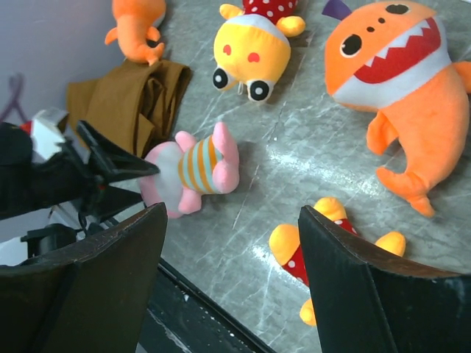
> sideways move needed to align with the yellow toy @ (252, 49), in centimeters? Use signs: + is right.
1.9
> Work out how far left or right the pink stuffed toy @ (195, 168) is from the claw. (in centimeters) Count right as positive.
-6.1
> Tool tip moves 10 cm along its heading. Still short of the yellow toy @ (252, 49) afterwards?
yes
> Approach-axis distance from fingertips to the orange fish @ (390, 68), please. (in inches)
6.7
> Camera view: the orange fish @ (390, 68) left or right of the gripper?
right
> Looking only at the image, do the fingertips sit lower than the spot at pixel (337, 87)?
yes
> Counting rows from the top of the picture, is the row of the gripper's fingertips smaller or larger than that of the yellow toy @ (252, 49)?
larger
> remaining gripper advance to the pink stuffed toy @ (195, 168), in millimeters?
188
